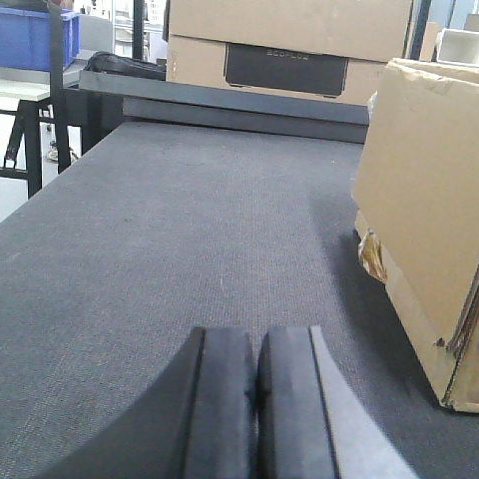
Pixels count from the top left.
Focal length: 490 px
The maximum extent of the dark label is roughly 24 cm.
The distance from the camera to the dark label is 97 cm.
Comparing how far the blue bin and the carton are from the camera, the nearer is the carton.
